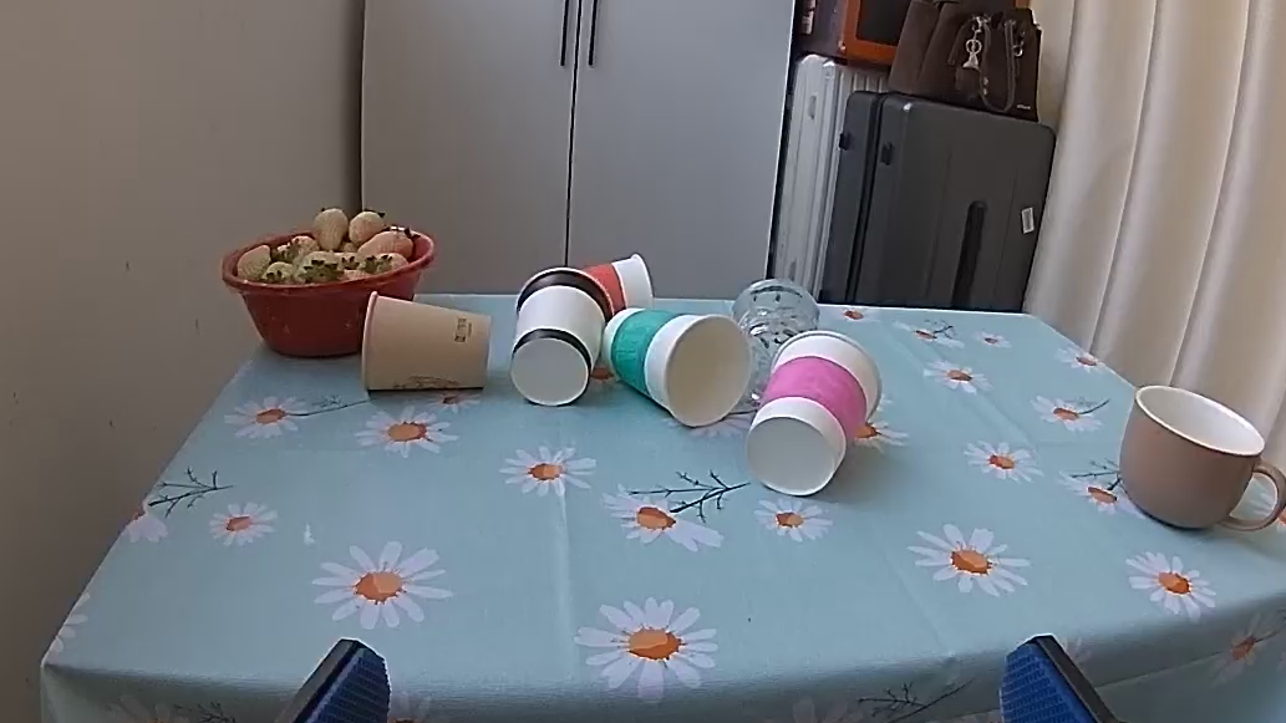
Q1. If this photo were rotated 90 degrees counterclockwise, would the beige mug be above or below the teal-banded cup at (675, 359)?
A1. above

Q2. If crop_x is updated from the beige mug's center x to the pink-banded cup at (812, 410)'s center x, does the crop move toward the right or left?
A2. left

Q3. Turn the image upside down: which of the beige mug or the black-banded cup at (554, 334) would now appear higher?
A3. the beige mug

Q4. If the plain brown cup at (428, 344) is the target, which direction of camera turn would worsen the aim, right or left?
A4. right

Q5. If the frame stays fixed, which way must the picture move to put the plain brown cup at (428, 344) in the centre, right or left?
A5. right

